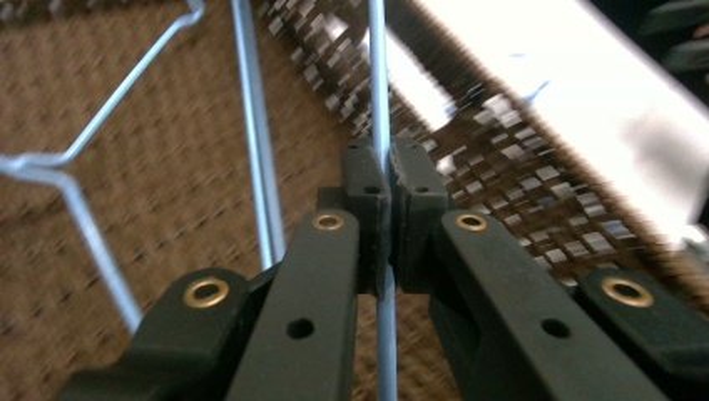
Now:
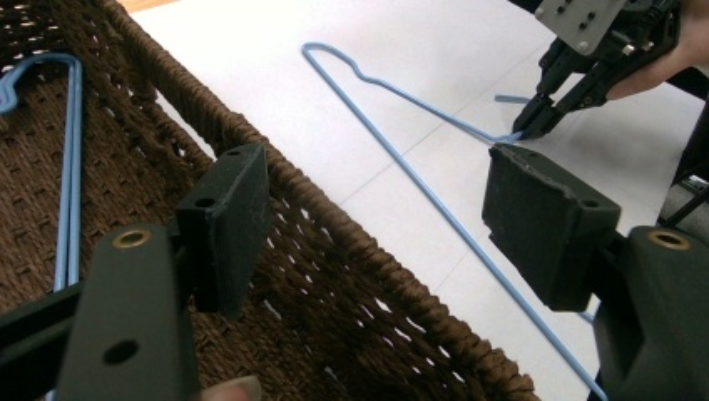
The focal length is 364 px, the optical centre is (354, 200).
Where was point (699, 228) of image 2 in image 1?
hidden
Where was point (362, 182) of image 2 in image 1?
hidden
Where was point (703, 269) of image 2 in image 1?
on the gripper
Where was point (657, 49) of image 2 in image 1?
out of view
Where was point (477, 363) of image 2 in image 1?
[697, 290]
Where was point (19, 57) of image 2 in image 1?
out of view
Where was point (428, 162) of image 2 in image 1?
hidden
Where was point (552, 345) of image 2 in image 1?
hidden
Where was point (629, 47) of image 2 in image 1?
out of view
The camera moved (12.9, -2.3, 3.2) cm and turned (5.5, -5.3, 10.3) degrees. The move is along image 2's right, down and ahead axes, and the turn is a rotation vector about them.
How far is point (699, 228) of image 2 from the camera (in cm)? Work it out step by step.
Match in image 1: hidden, so can't triangulate
Depth by eye ~ 123.6 cm
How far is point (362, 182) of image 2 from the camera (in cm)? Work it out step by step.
Match in image 1: hidden, so can't triangulate
Depth by eye ~ 28.6 cm
